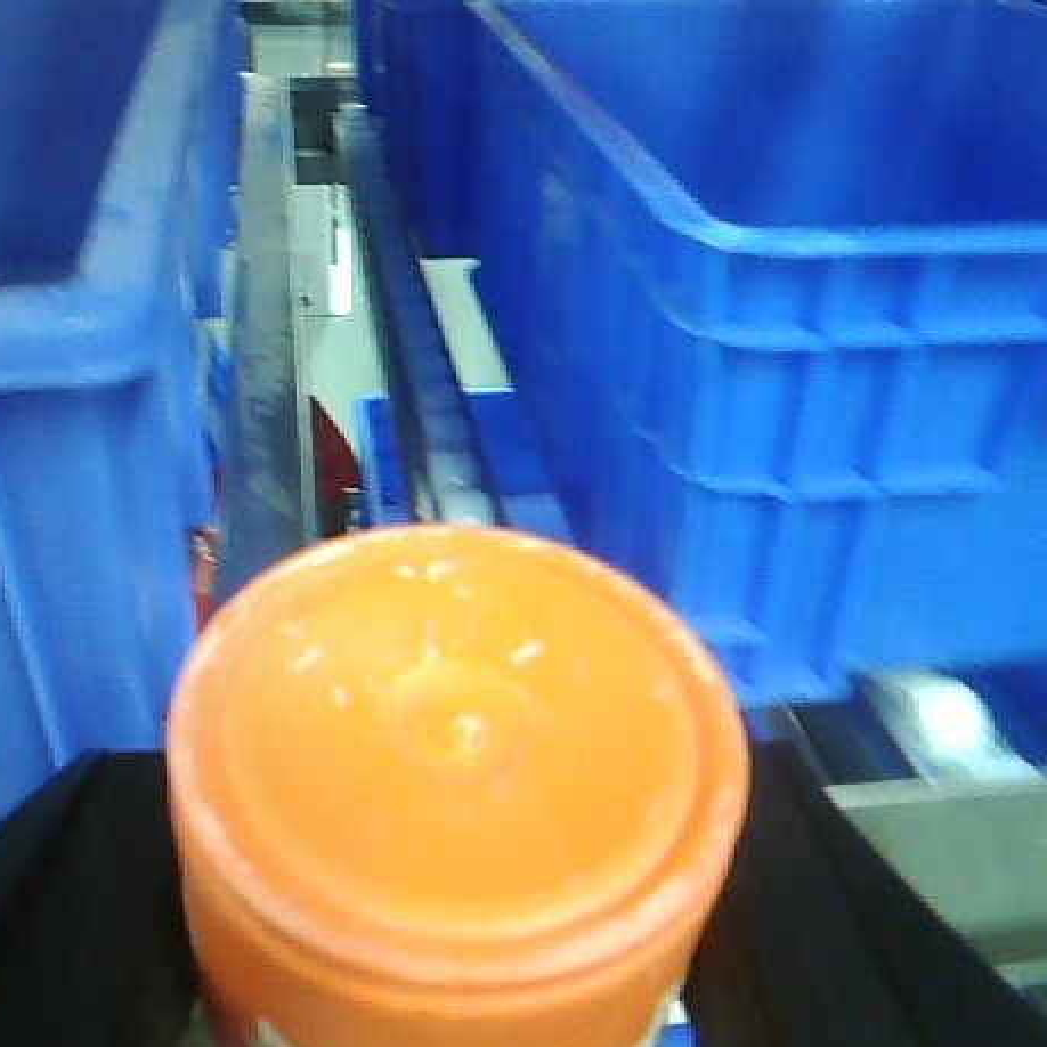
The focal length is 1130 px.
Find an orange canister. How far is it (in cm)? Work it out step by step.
Location: (457, 758)
Endpoints: (172, 809), (742, 809)
Span in the image = 742 - 172 = 570 px
Actual span ≈ 4.2 cm
Distance from the camera = focal length * actual span / span in the image = 1130 * 4.2 / 570 = 8.3 cm
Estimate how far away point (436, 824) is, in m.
0.080
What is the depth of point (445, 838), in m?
0.079
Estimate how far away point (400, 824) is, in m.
0.080
